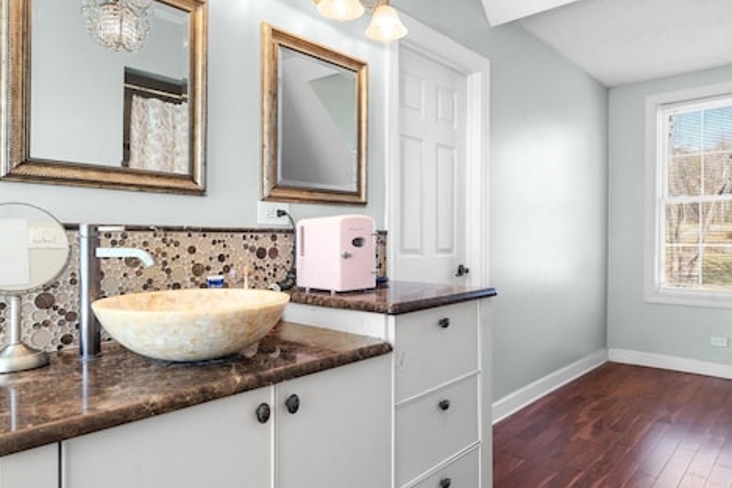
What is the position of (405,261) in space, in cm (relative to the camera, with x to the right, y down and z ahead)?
(20, 8, 243)

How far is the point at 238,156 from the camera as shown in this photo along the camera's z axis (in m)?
1.75

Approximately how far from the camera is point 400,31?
1.86 m

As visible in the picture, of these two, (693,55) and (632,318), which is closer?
(693,55)

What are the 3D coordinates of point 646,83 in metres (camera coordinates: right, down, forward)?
(2.47, -1.41, 4.11)

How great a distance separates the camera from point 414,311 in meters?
1.50

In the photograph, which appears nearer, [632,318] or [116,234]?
[116,234]

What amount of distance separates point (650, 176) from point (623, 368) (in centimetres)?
168

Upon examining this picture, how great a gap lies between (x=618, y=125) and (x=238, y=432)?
4376mm

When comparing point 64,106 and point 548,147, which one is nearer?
point 64,106

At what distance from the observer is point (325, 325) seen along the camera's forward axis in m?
1.65

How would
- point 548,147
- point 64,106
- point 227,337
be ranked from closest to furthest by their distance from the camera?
1. point 227,337
2. point 64,106
3. point 548,147

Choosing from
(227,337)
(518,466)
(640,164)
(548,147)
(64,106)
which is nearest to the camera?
(227,337)

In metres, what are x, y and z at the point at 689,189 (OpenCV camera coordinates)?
(2.75, -0.47, 3.98)

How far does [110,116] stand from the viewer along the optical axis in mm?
1464

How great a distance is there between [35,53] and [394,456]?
1.45m

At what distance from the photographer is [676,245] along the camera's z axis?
4057 millimetres

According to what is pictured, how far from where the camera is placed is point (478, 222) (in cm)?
281

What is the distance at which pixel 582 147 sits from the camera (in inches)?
156

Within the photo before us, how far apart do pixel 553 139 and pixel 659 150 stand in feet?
4.26

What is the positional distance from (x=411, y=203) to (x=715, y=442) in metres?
2.14

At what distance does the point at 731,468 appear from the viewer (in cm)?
229

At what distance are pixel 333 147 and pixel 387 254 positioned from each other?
1.84 feet
